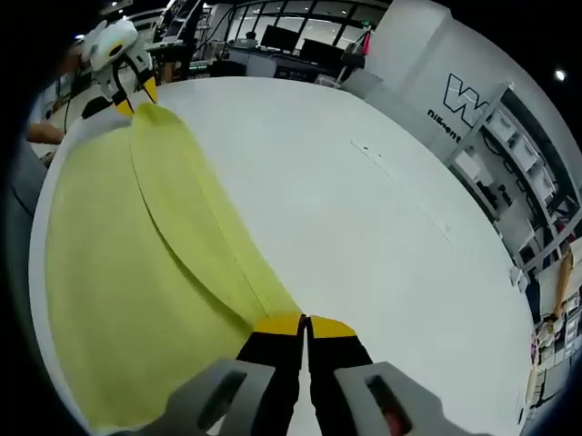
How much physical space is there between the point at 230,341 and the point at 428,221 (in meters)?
0.326

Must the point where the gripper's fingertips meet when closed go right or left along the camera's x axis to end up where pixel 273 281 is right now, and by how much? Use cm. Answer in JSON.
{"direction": "left", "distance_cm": 3.2}

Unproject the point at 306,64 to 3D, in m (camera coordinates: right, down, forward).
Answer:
(0.037, -1.834, 1.574)

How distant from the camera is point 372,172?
296 mm

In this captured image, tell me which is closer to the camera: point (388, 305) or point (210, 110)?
point (388, 305)

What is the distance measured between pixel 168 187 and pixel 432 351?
0.309m

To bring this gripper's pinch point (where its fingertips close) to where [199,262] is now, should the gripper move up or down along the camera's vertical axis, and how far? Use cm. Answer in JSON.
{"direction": "up", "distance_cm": 3.1}

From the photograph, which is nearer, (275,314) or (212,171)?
(275,314)

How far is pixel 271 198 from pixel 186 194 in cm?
8.1

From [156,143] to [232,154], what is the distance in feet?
0.332

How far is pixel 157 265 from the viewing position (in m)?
0.106

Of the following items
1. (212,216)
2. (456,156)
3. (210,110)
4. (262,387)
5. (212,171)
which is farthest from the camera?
(456,156)

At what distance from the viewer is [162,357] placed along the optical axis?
0.075m

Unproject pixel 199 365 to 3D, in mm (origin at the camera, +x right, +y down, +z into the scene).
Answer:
(-63, 85, 83)

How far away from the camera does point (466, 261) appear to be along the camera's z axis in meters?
0.265

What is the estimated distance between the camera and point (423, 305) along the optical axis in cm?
16.9

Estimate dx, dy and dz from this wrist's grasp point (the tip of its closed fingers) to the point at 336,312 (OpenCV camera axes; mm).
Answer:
(15, 11, 10)

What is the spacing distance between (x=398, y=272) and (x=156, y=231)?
0.758 ft

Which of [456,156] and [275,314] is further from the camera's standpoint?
[456,156]

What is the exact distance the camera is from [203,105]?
26.4 cm

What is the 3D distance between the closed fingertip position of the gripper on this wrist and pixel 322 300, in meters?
0.013

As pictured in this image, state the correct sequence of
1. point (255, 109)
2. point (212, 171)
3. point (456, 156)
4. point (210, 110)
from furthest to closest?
1. point (456, 156)
2. point (255, 109)
3. point (210, 110)
4. point (212, 171)

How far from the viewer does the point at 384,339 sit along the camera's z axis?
13.4 cm

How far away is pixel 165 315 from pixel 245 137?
23.1cm

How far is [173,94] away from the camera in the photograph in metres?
0.273

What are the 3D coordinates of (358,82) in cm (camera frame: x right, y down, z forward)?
(64.5, -167.8, 168.1)

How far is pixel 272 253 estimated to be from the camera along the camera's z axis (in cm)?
15.0
